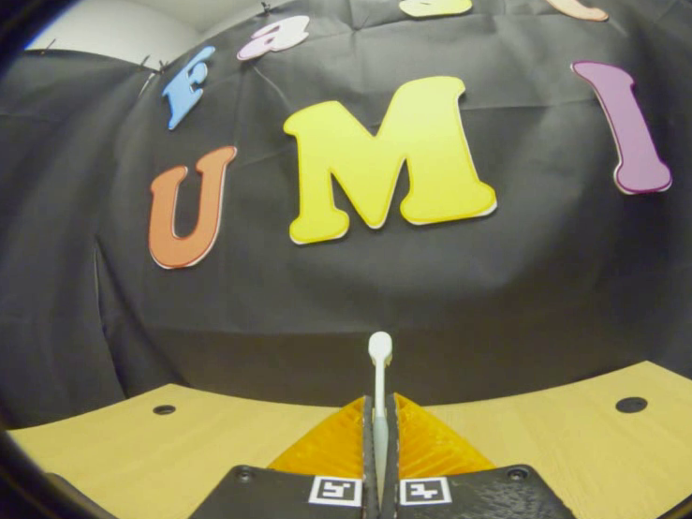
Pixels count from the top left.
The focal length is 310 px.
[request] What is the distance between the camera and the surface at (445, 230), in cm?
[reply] 43.3
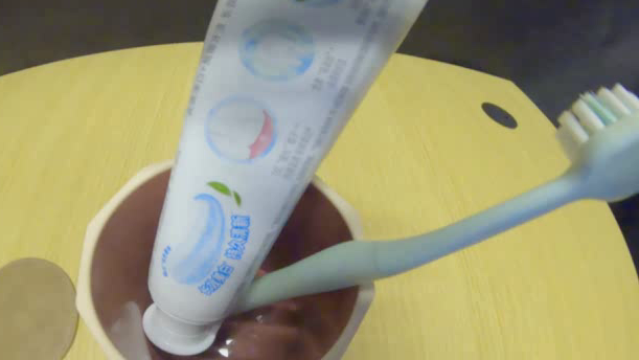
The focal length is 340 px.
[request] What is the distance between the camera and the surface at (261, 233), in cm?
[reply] 7.4
